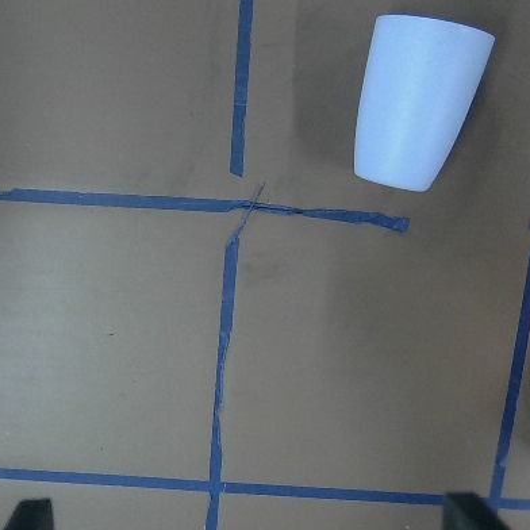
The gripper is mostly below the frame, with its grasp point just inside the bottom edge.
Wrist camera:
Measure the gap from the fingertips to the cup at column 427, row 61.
Roughly 337 mm.
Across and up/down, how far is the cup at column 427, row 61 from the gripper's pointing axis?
132 mm to the right, 173 mm up.
